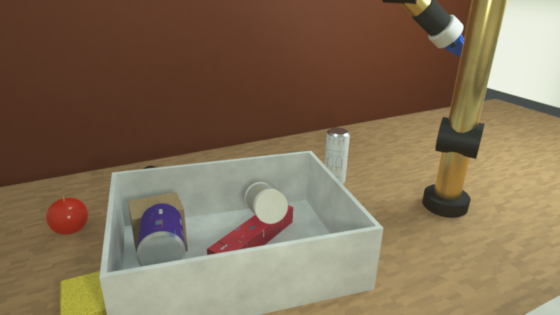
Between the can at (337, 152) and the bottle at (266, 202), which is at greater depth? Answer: My answer is the can.
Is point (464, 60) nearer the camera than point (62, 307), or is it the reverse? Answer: Point (62, 307).
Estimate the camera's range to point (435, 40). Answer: About 1.016 meters from the camera.
